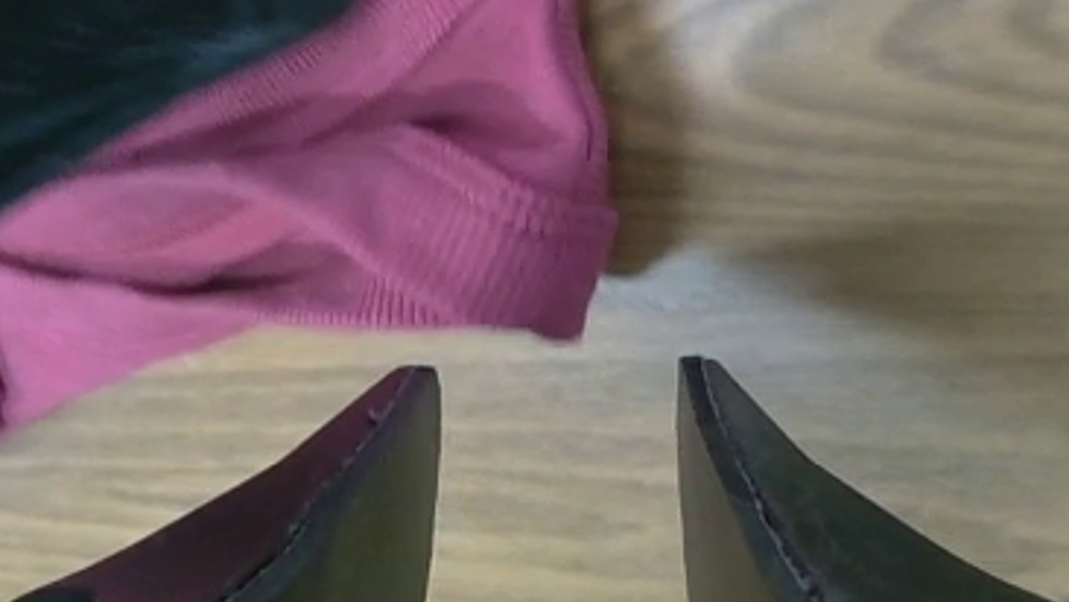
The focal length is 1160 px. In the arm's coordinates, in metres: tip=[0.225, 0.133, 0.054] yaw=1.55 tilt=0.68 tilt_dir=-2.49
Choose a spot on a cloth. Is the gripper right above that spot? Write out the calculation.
Cloth: at (398, 173)
Going straight down, the gripper lands at: (655, 298)
Offset right in the picture: about -0.027 m
Offset up in the picture: about 0.023 m
Picture right, in the arm's axes = (cos(yaw), sin(yaw)) = (cos(1.55), sin(1.55)) = (0.021, 1.000)
Picture up, in the arm's axes = (-sin(yaw), cos(yaw)) = (-1.000, 0.021)
Move = offset right * picture right + offset up * picture up = -0.027 * (0.021, 1.000) + 0.023 * (-1.000, 0.021) = (-0.024, -0.027) m
Goal = tip + move = (0.225, 0.133) + (-0.024, -0.027) = (0.201, 0.106) m
Length of the move = sqrt((-0.024)^2 + (-0.027)^2) = 0.036 m
Lined up (within 0.02 m)? 0.036 >= 0.02, so no
